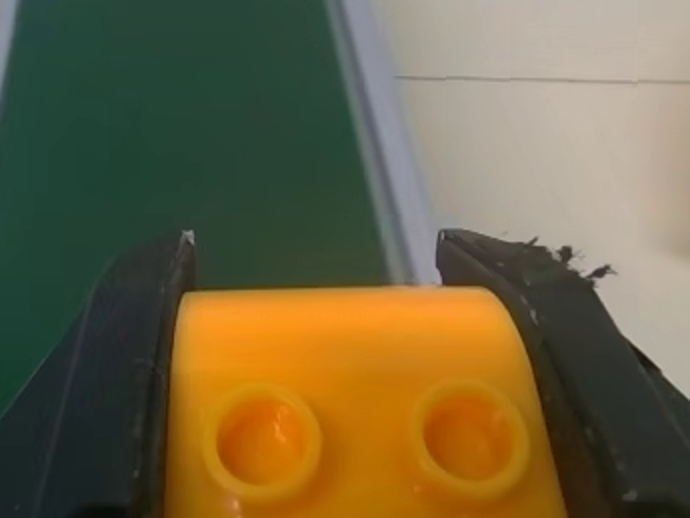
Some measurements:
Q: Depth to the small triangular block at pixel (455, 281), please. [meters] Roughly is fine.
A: Not visible.
Q: Could you figure out which of point (213, 221) and point (553, 377) is farther away?
A: Point (213, 221).
Q: Please verify whether the lens is less than 0.27 m from point (275, 39). Reply YES or NO.
A: YES.
